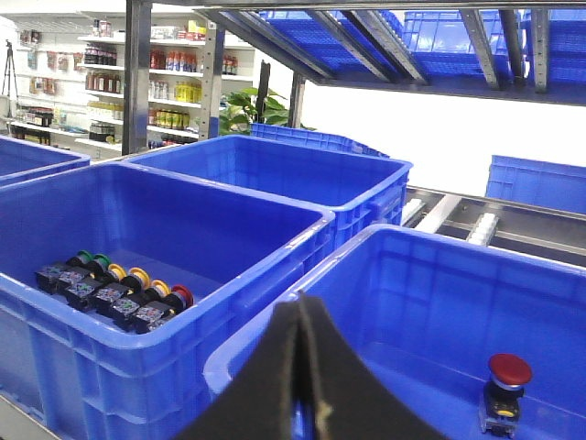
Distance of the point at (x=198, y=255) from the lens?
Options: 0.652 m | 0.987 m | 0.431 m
0.652 m
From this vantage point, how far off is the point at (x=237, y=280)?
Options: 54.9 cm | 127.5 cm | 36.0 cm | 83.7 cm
36.0 cm
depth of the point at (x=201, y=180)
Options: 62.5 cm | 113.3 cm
62.5 cm
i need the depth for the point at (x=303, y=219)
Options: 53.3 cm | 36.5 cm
53.3 cm
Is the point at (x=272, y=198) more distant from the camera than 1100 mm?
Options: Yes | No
No
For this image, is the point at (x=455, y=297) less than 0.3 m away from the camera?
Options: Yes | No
No
